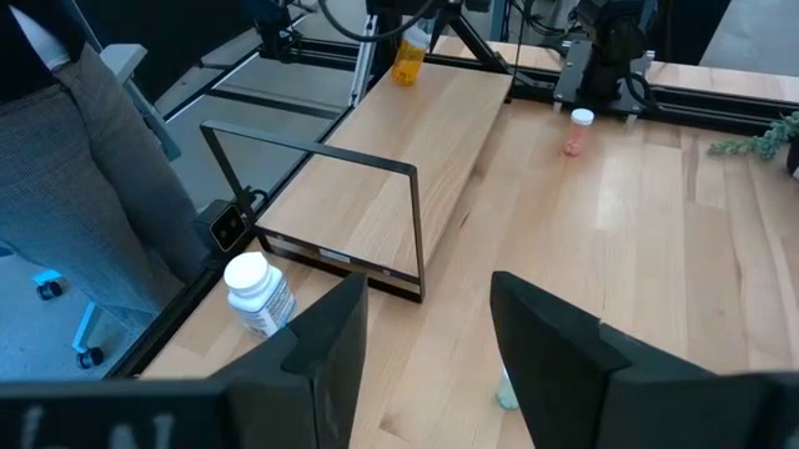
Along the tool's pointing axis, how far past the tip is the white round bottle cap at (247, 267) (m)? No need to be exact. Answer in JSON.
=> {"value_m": 0.23}
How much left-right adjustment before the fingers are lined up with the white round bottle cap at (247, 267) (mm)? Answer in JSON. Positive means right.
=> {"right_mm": -147}
